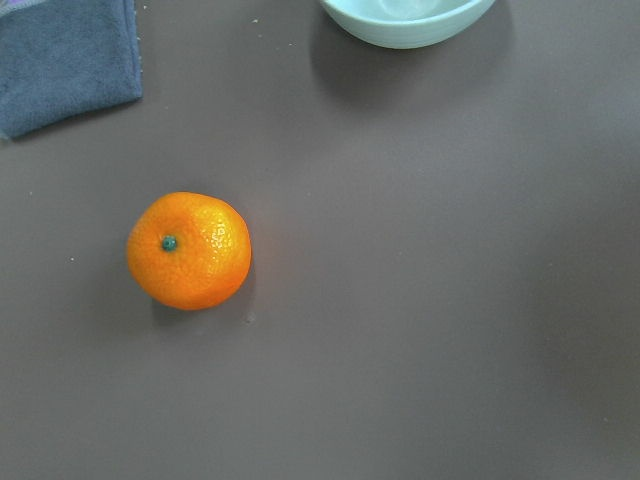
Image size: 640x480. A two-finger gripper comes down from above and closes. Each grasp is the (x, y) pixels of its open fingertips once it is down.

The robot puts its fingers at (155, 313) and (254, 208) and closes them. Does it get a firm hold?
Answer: Yes

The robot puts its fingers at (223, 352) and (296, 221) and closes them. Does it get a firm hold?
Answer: No

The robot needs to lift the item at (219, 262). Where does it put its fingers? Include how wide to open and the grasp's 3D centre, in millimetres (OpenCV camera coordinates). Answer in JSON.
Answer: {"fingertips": [[167, 321], [225, 186]], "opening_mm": 90, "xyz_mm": [-77, 9, 285]}

